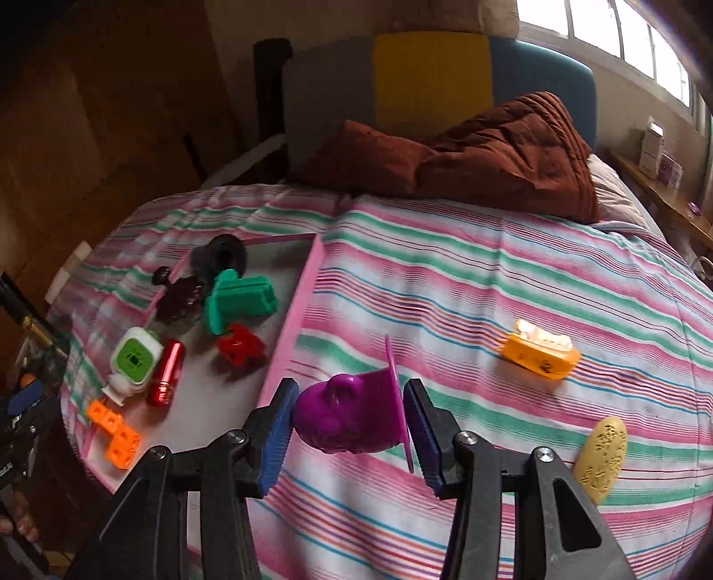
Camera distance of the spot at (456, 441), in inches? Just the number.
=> 2.9
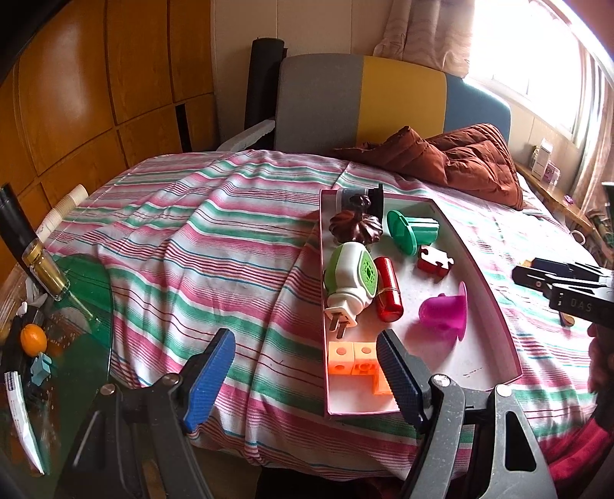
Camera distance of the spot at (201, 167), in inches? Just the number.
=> 20.3
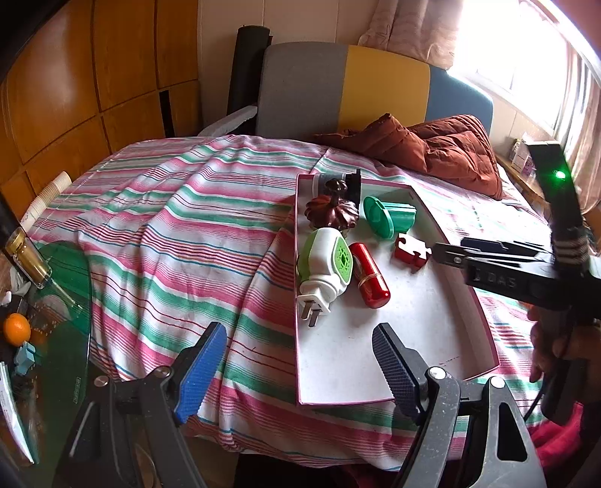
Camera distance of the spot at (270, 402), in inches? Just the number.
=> 6.1
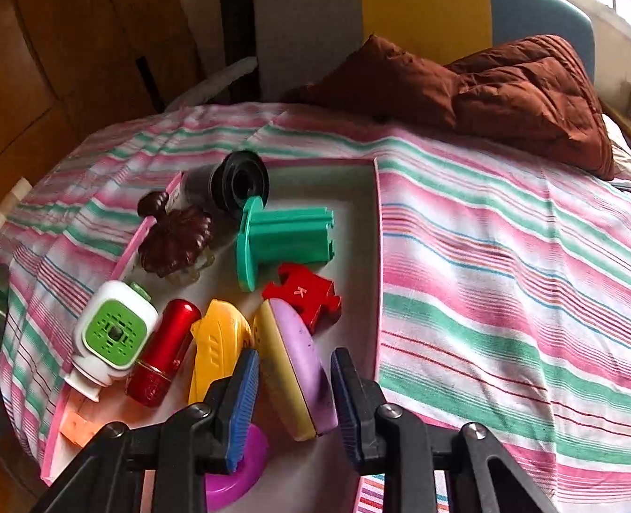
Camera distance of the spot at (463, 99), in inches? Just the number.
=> 11.4
